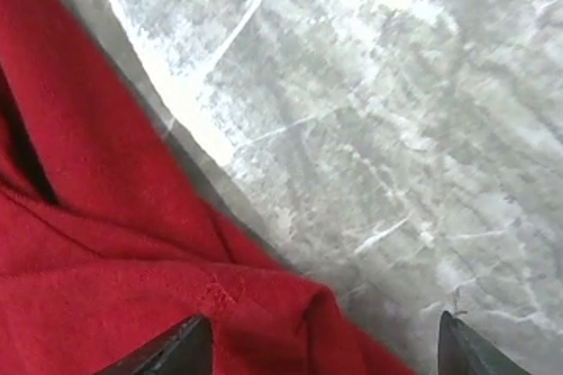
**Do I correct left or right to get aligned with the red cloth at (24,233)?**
left

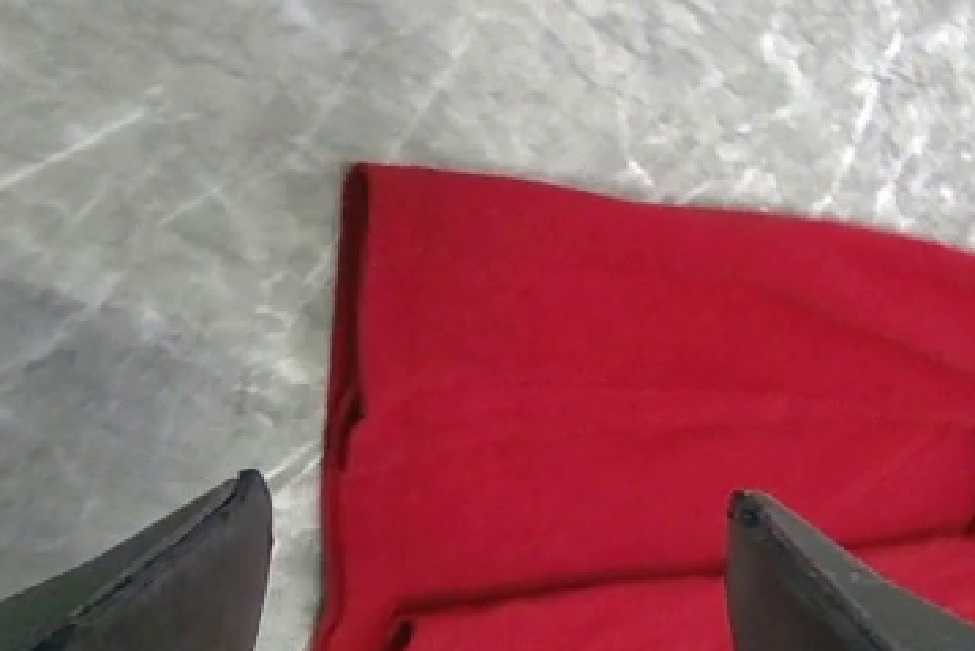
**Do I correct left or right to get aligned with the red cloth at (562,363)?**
right

